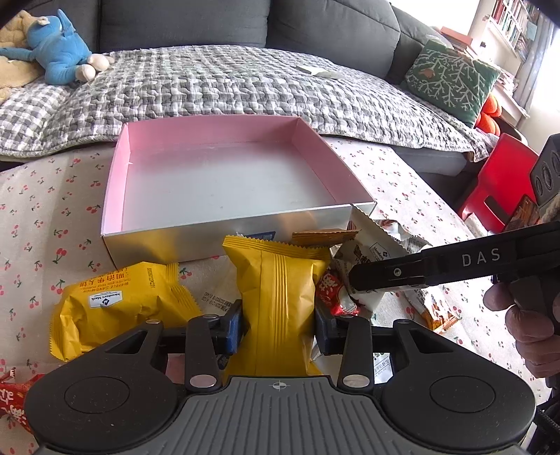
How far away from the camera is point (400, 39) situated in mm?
831

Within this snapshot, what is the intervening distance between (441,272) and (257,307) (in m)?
0.087

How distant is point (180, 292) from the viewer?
173 millimetres

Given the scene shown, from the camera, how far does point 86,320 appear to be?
0.126 m

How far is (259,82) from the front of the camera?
0.388 metres

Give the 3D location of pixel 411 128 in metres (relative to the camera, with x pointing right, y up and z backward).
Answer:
(0.308, 0.264, -0.516)

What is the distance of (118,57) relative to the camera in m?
0.466

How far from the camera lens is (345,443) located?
0.131 feet

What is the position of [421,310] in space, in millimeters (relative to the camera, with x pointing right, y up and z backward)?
(140, -68, -227)

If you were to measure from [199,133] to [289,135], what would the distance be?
137 millimetres

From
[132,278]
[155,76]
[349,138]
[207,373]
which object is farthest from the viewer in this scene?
[349,138]

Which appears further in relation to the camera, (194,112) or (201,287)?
(194,112)

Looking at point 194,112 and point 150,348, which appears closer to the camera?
point 150,348

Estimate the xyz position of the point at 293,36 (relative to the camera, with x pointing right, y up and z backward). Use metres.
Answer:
(0.047, 0.715, -0.701)

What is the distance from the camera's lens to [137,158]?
0.289 metres

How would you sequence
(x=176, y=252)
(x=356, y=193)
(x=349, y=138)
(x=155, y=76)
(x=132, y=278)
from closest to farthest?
1. (x=132, y=278)
2. (x=176, y=252)
3. (x=356, y=193)
4. (x=155, y=76)
5. (x=349, y=138)

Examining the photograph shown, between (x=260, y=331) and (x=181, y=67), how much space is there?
539mm

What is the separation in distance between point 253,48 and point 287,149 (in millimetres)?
525

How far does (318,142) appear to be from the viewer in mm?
328

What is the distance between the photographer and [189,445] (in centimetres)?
3.8

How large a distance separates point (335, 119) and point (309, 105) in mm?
53

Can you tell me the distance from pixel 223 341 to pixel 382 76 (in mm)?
1212

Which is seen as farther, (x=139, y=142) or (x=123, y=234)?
(x=139, y=142)
